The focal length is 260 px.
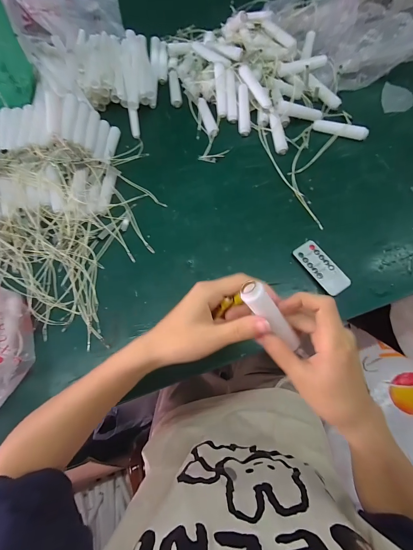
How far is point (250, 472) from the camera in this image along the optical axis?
32.8 centimetres

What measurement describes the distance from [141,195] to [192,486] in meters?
0.412

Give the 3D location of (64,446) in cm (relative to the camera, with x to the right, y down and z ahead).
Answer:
(-14.3, 17.2, 26.3)

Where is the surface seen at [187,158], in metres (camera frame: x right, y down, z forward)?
(-0.034, -0.211, 0.474)

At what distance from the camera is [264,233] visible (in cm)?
40.6

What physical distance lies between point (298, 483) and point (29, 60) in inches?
31.23

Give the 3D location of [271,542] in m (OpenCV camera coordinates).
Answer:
(0.053, 0.217, 0.213)

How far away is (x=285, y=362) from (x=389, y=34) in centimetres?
64.0

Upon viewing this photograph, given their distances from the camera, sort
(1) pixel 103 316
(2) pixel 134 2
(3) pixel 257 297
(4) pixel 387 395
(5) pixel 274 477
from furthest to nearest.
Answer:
(2) pixel 134 2 > (4) pixel 387 395 > (1) pixel 103 316 > (5) pixel 274 477 > (3) pixel 257 297

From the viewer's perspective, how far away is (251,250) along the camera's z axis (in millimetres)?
399

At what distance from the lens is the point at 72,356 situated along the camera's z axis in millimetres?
360

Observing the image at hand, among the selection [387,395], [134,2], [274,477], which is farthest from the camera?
[134,2]

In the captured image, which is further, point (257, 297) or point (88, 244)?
point (88, 244)

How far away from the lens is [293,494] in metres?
0.270

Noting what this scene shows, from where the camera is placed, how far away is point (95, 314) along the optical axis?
374 millimetres

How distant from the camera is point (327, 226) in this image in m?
0.404

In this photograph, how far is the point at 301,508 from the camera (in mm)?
247

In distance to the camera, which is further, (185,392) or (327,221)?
(185,392)

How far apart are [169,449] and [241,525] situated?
0.238m

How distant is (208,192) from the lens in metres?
0.444

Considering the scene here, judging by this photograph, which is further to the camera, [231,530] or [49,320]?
[49,320]

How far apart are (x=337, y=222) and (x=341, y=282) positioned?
0.327 feet

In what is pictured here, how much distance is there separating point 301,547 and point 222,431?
0.928 ft
